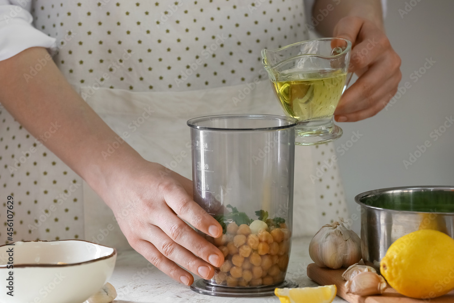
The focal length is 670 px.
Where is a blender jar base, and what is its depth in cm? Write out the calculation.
Position in the image: (239, 290)
Endpoints: (191, 289), (298, 285)
Size in pixels = √((298 - 191)² + (289 - 285)²) = 107 px
True size ≈ 9.9 cm
Distance = focal length · true size / size in pixels = 670 · 9.9 / 107 = 62.0 cm
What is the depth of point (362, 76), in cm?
81.0
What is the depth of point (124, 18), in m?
0.859
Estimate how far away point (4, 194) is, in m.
0.869
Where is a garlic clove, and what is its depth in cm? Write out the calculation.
Position in the image: (366, 284)
Endpoints: (345, 285), (386, 283)
Size in pixels = √((386 - 345)² + (285 - 283)²) = 41 px
True size ≈ 3.7 cm
Distance = focal length · true size / size in pixels = 670 · 3.7 / 41 = 60.5 cm
